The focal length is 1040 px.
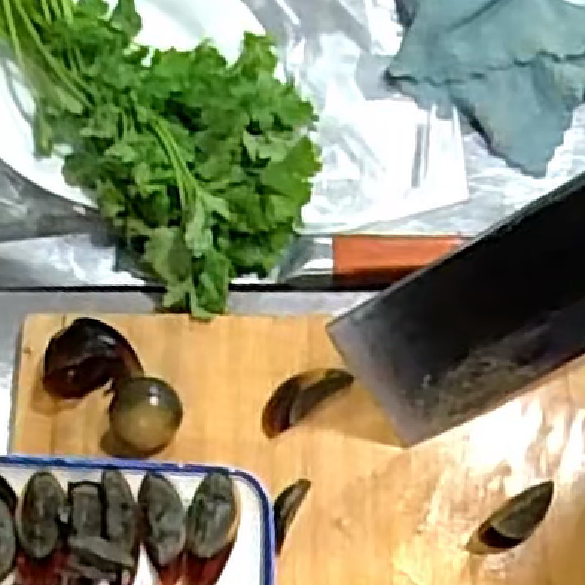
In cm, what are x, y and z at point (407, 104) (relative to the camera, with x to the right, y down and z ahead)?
(7.1, -11.6, 65.5)

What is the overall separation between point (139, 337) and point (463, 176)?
0.735ft

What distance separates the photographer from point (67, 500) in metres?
0.518

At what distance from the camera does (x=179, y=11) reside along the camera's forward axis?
0.671m

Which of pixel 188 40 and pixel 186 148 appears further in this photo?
pixel 188 40

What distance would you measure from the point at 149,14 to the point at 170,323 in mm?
222

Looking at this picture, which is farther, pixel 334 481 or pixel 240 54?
pixel 240 54

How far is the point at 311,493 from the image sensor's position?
1.775 feet

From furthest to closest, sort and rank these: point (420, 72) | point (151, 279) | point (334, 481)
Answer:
point (420, 72) > point (151, 279) > point (334, 481)

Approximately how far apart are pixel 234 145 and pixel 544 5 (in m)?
0.231

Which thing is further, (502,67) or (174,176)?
(502,67)

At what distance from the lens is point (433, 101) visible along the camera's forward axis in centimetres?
65.8

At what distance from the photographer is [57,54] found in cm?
63.1

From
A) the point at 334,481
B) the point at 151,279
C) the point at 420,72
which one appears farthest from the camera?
the point at 420,72

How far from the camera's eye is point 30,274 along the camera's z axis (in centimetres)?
61.2

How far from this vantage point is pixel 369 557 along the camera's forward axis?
53.2 cm

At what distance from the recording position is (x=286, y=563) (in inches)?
20.74

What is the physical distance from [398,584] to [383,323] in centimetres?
13.7

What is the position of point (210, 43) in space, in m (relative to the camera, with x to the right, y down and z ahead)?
(-0.051, -0.154, 0.652)

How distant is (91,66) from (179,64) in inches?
2.06

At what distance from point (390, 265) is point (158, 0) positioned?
9.23 inches

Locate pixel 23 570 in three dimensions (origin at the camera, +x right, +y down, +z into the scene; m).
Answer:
(-0.135, 0.139, 0.508)

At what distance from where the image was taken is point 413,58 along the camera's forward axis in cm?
66.0
